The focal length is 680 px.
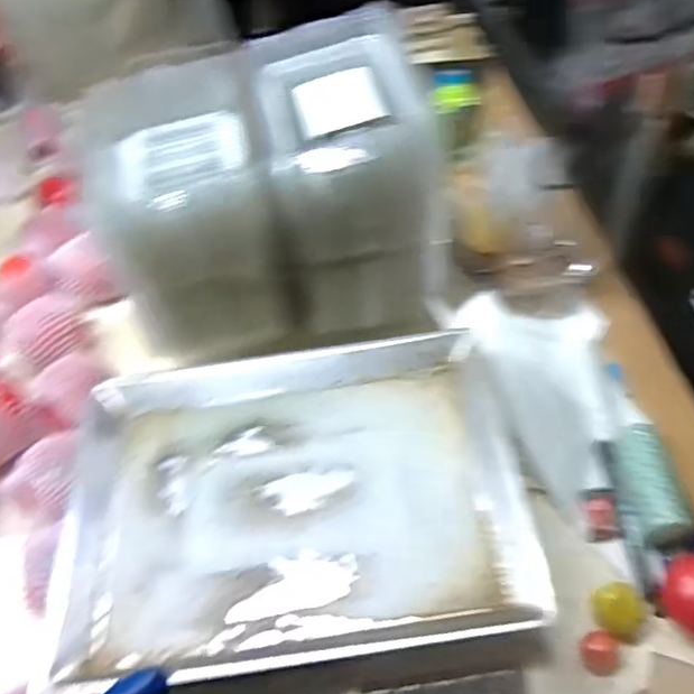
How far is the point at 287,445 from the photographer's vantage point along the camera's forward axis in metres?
0.57

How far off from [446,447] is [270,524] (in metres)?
0.15

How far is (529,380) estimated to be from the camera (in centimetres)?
63.1

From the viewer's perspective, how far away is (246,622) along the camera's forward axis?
1.584 feet

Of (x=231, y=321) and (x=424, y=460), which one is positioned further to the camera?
(x=231, y=321)

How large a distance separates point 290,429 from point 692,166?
1.422 feet

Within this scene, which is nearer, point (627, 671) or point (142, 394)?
point (627, 671)

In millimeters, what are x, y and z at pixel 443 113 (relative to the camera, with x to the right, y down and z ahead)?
(116, -279, 800)

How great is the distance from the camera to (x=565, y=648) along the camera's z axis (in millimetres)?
547

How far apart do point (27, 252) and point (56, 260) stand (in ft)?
0.20

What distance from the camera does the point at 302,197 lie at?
1.949 feet

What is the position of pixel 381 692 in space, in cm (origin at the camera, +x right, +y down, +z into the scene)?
(2.5, 23.7, 46.7)

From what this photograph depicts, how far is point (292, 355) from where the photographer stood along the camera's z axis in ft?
2.10

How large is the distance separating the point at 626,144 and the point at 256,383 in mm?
435

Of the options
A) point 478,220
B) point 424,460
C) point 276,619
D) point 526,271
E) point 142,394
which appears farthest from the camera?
point 526,271

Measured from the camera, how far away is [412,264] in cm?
68.5

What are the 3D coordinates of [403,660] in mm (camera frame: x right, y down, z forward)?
(39, 216, 467)

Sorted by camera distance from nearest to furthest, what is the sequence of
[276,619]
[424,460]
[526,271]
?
[276,619] < [424,460] < [526,271]

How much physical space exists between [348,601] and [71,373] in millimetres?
416

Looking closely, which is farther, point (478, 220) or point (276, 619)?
point (478, 220)

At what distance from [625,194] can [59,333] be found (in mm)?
646

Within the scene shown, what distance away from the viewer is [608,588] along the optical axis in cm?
54.2

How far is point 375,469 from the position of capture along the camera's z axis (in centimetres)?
54.2
